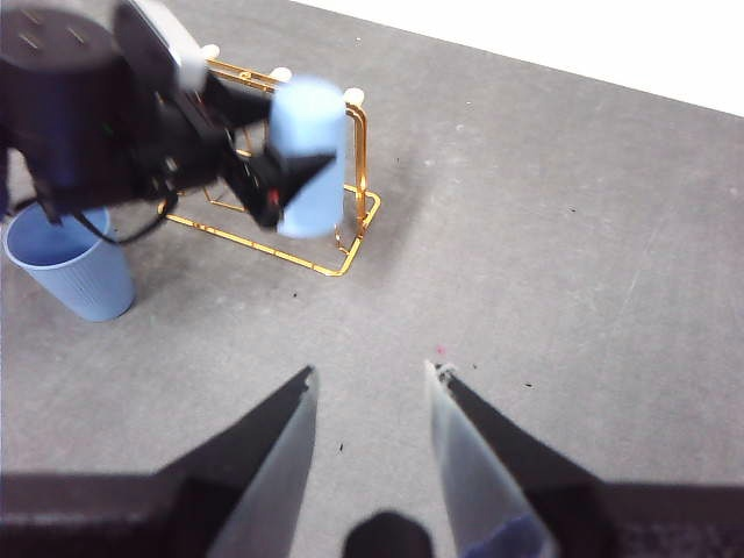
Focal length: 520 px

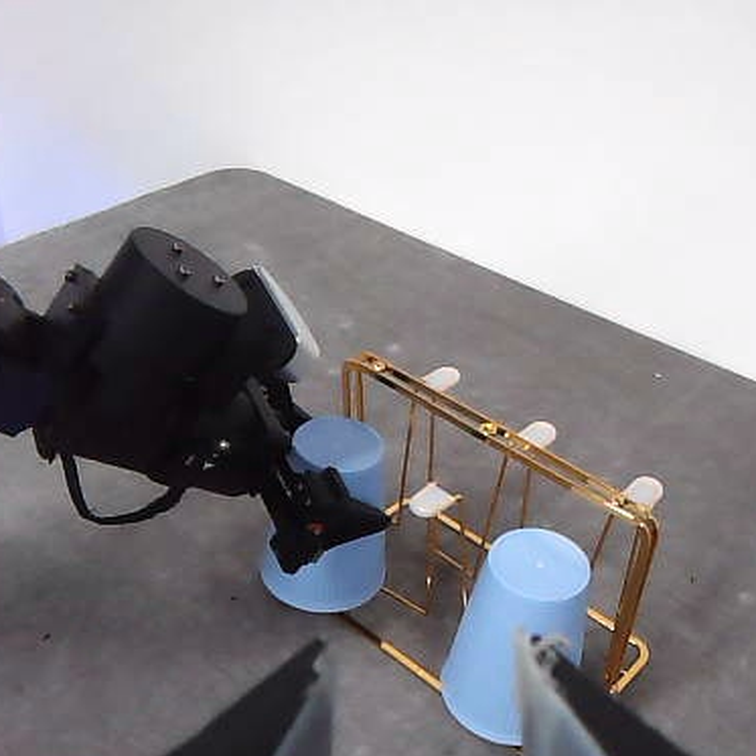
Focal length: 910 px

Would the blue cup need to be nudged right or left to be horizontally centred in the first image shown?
right
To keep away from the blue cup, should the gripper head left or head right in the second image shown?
left
